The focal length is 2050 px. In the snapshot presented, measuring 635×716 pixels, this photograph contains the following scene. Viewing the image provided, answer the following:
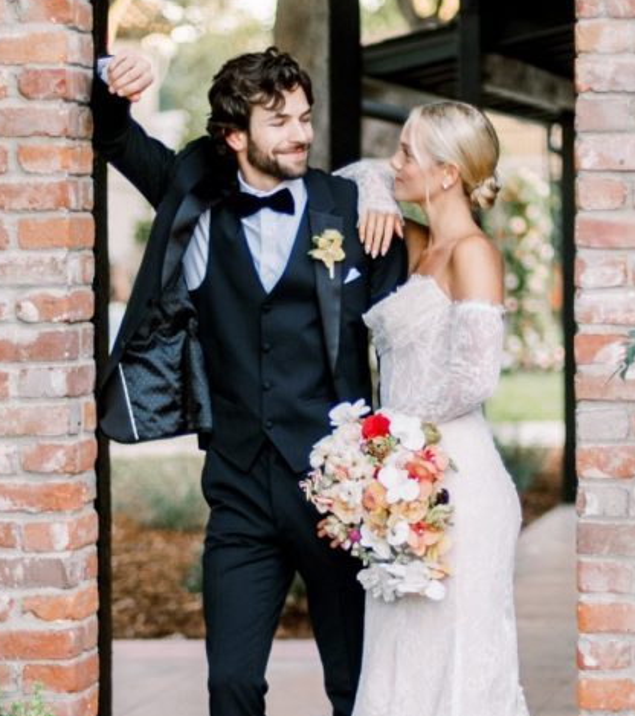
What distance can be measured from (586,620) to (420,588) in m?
0.44

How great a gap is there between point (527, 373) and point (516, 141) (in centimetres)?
771

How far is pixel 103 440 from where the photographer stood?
519 cm

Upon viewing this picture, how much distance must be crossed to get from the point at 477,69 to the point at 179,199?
15.6 feet

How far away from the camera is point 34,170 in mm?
4702

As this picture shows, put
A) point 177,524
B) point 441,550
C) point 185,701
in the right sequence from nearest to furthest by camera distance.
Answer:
1. point 441,550
2. point 185,701
3. point 177,524

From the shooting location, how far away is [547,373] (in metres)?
30.0

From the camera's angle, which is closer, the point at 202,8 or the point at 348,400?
the point at 348,400

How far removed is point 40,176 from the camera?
4702mm

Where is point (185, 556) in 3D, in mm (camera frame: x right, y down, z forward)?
(-768, 1155, 11903)

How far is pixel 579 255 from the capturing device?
4.72 meters

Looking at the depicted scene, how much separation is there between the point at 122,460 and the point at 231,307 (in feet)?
36.5

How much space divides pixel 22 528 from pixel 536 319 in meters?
19.8

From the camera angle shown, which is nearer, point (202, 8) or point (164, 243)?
point (164, 243)

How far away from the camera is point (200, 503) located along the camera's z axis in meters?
13.3

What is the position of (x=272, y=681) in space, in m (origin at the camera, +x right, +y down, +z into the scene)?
(-0.18, 1.27, 8.06)

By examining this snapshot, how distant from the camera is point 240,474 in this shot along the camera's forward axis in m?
4.74

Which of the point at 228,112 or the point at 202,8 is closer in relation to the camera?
the point at 228,112

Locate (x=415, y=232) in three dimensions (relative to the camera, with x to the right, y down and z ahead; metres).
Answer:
(0.23, -0.30, 4.91)

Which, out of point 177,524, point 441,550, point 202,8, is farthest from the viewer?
point 202,8

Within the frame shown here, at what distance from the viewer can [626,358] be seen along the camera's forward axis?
458cm

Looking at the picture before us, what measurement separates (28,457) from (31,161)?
68 cm

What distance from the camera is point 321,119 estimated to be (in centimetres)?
914
